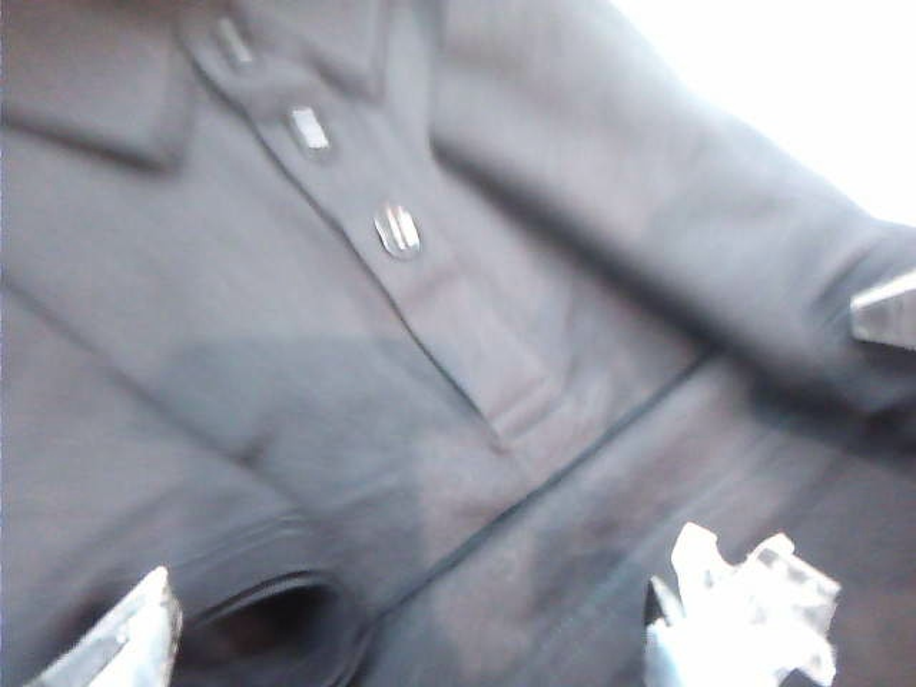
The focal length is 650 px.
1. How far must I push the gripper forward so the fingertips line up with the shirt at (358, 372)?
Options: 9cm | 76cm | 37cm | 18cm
9cm
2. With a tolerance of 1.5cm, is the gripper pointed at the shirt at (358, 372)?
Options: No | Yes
No
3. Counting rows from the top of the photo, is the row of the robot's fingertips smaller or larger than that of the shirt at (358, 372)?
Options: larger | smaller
larger
